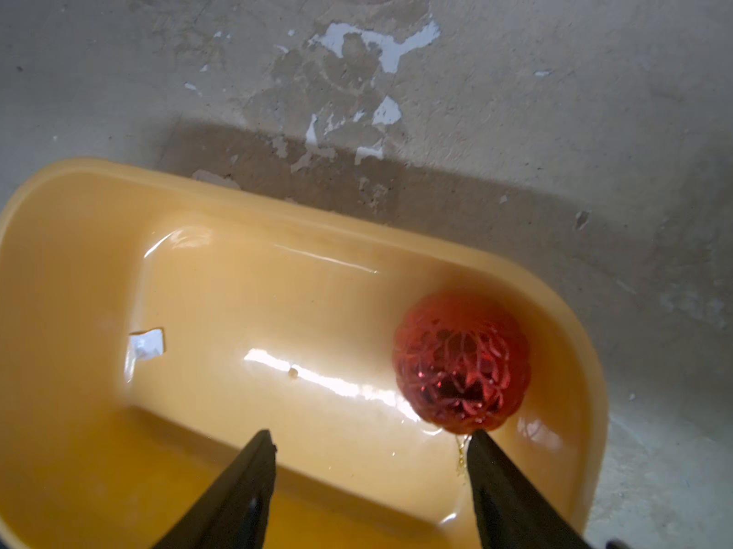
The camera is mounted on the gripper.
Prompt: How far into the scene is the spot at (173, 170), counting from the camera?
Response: 19.1 centimeters

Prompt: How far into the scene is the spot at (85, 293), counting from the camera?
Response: 16.2 centimeters

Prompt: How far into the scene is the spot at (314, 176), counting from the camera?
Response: 17.4 centimeters

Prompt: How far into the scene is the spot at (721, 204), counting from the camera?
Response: 13.9 centimeters

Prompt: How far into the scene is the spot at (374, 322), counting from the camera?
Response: 16.6 centimeters

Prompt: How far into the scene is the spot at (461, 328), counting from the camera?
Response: 11.5 centimeters

